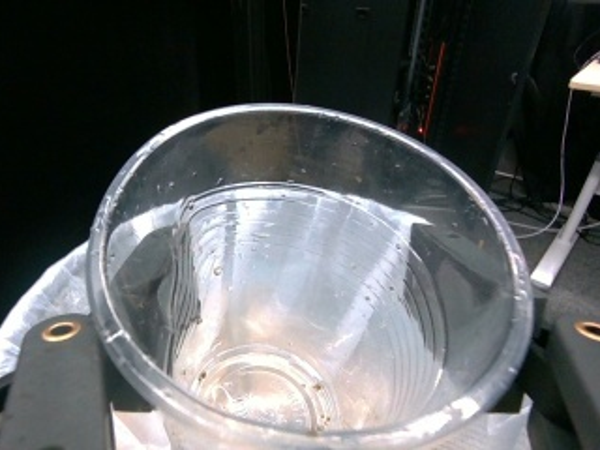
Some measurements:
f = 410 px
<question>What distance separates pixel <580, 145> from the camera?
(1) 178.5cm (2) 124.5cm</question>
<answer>(1) 178.5cm</answer>
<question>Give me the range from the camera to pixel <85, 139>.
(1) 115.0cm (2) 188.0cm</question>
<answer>(1) 115.0cm</answer>
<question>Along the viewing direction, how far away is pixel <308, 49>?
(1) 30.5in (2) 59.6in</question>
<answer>(2) 59.6in</answer>
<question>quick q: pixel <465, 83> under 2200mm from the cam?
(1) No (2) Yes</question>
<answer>(2) Yes</answer>
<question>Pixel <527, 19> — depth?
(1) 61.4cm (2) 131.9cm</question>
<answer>(2) 131.9cm</answer>
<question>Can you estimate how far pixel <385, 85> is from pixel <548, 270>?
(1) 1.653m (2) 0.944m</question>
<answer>(2) 0.944m</answer>
